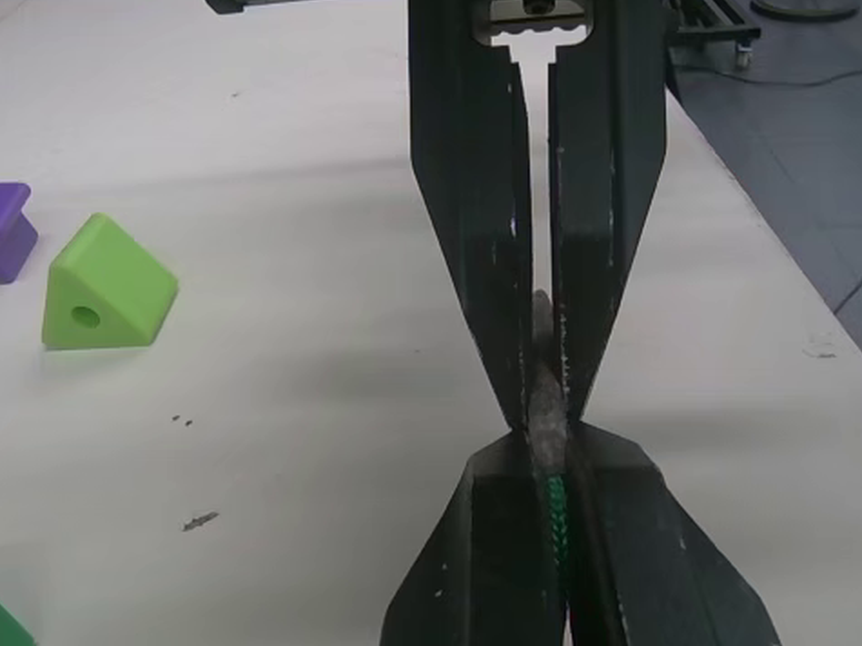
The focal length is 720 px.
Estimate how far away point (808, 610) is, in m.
0.13
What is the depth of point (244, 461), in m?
0.17
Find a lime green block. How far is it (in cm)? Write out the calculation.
Location: (104, 285)
Endpoints: (109, 216), (109, 347)
Apparent size = 347 - 216 = 131 px
Physical size ~ 3.9 cm
Depth = focal length * physical size / apparent size = 720 * 3.9 / 131 = 21.4 cm
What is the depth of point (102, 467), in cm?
17.3
